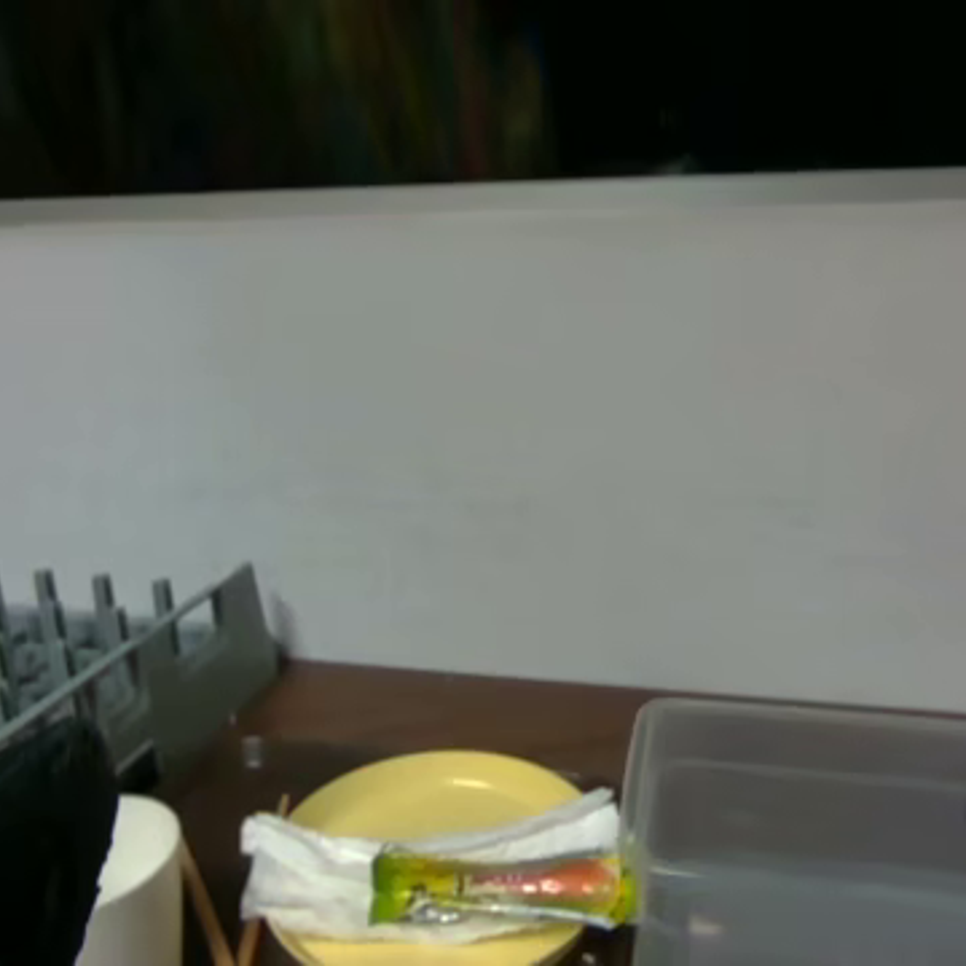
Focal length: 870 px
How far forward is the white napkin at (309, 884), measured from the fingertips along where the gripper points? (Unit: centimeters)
24 cm
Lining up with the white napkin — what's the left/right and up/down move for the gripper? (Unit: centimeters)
left by 11 cm, down by 30 cm
